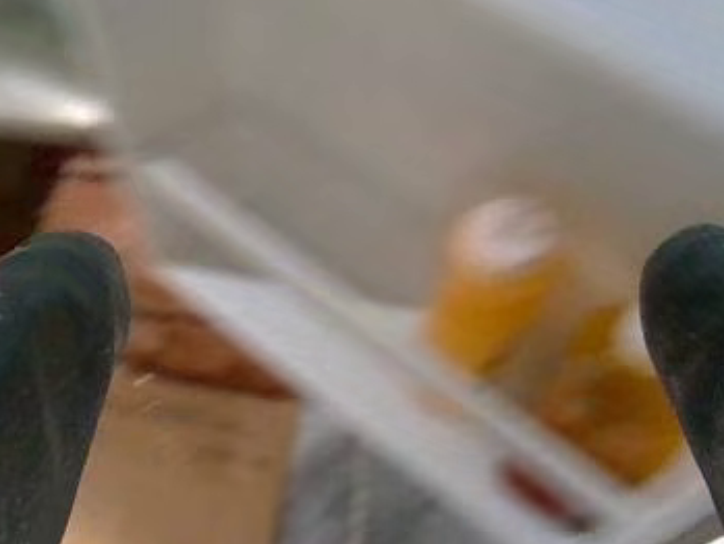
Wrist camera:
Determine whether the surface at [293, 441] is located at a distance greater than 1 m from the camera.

no

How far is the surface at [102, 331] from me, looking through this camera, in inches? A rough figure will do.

4

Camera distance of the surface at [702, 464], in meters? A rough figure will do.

0.09

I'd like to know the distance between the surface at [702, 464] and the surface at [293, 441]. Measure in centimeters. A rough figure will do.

76

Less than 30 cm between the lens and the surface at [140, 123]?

no

